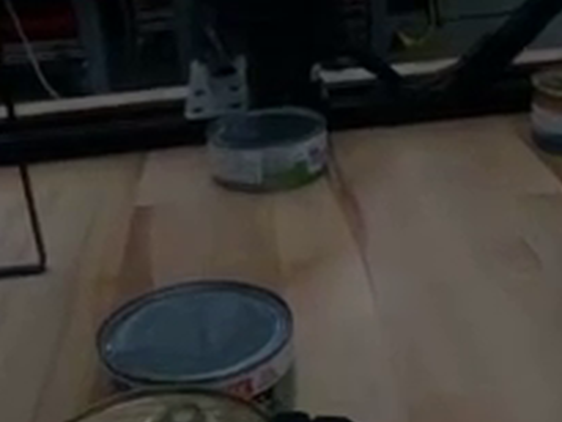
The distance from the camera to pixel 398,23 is 365.8 cm.
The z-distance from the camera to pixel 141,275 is 50.5 cm.
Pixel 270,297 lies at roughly 39.6 cm from the camera.
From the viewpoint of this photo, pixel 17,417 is 38.4 cm away.
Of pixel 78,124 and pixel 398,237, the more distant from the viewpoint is pixel 78,124.
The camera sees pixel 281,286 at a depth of 47.9 cm.
